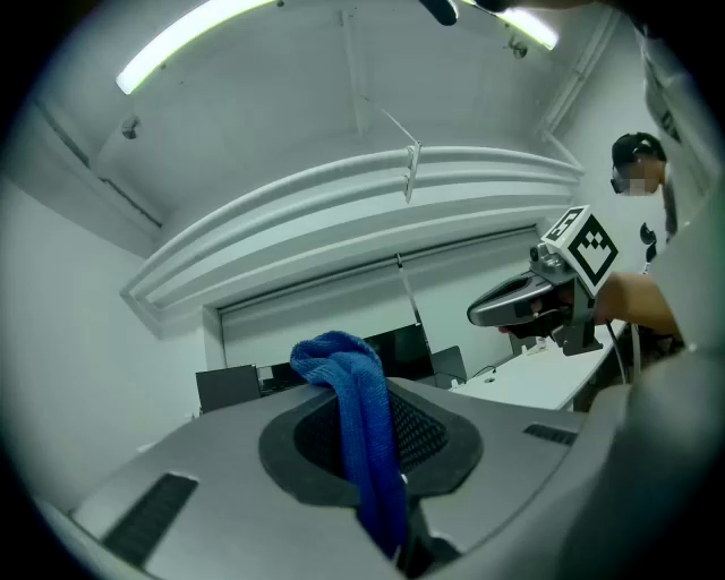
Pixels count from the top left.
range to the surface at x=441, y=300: 1.31 m
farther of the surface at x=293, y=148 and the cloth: the surface at x=293, y=148
